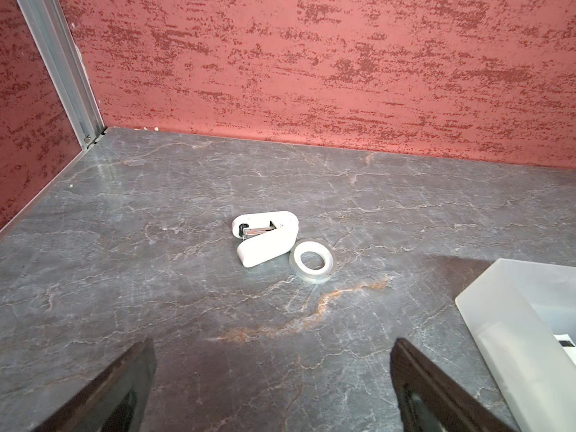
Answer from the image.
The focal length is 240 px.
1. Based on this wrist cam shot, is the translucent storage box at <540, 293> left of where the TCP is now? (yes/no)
no
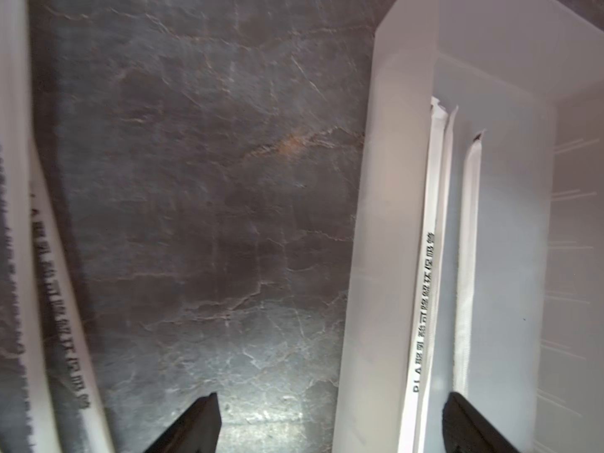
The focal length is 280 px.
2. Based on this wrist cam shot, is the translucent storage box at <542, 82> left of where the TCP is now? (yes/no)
no
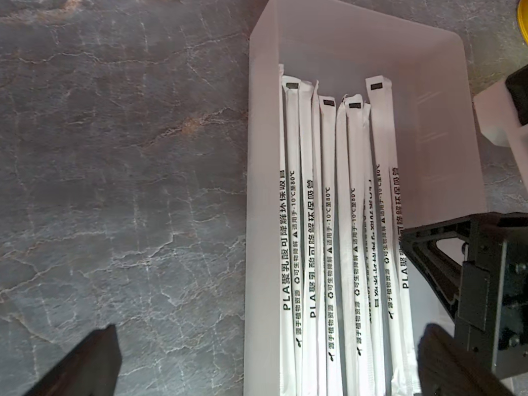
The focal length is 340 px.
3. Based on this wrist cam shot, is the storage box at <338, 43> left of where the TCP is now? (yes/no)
no
